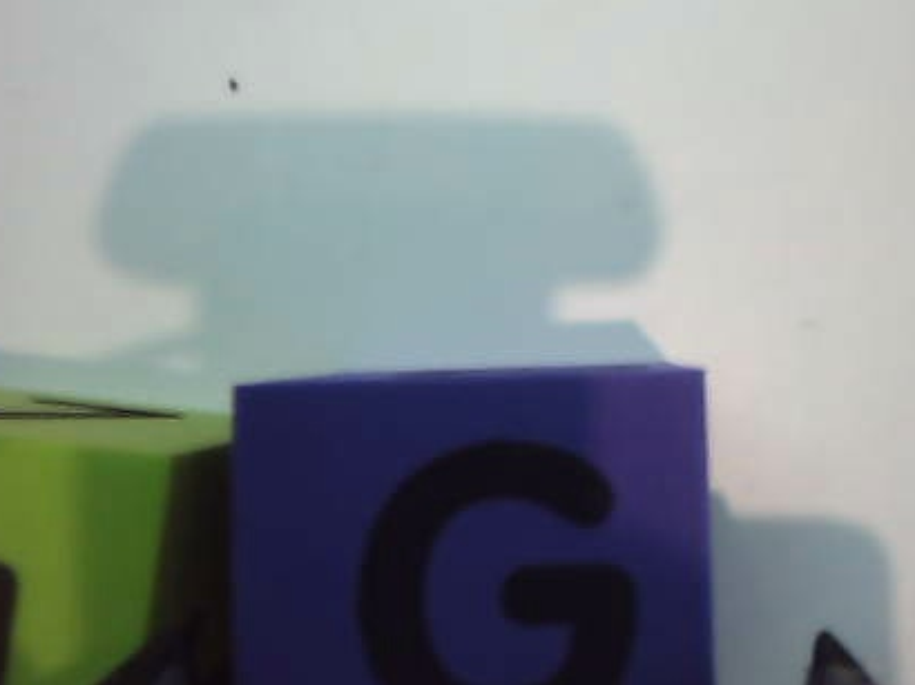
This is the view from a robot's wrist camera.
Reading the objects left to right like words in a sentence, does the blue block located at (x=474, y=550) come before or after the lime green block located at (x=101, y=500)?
After
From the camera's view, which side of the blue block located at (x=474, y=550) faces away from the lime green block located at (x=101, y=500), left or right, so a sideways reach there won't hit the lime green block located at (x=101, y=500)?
Right
